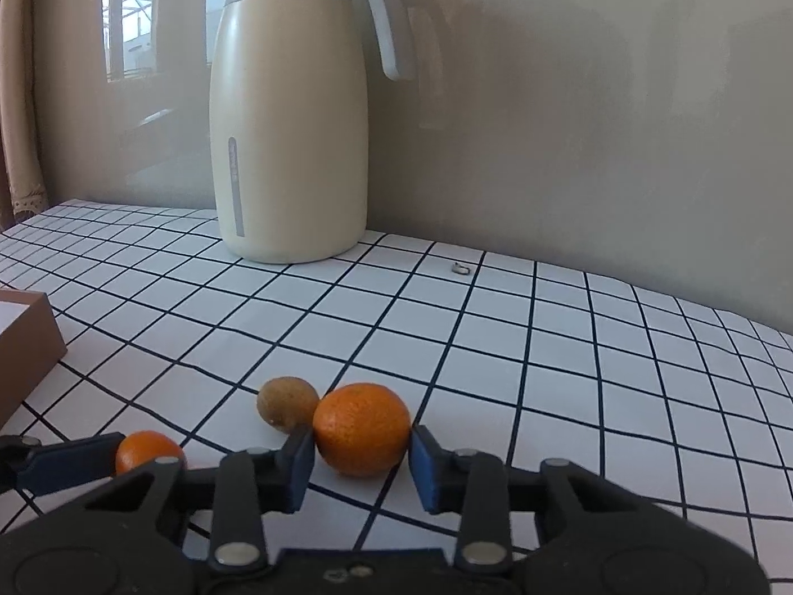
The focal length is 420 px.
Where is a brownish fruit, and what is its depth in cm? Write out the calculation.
Location: (287, 404)
Endpoints: (277, 429), (294, 377)
Size in pixels = √((294 − 277)² + (429 − 377)²) = 55 px
Actual size ≈ 2.5 cm
Depth = focal length × actual size / size in pixels = 420 × 2.5 / 55 = 19.1 cm
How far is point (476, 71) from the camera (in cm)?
29.9
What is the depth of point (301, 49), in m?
0.245
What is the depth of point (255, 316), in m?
0.273
